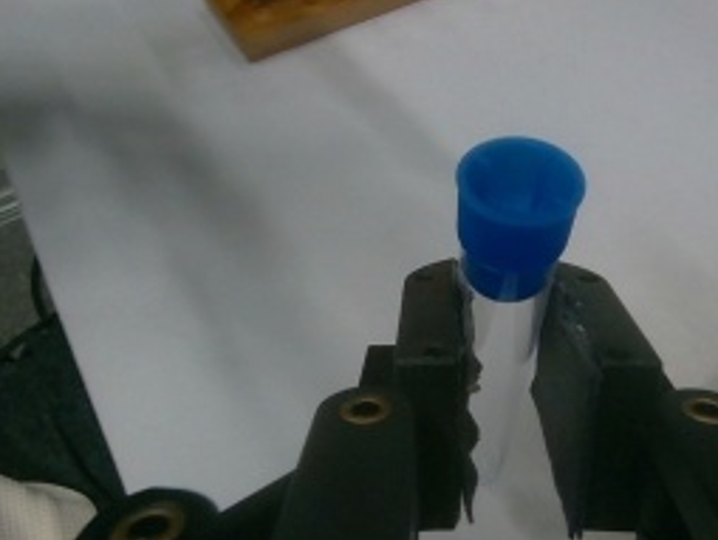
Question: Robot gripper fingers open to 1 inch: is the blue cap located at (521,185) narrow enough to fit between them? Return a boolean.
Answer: True

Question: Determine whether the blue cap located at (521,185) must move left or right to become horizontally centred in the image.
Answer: Left

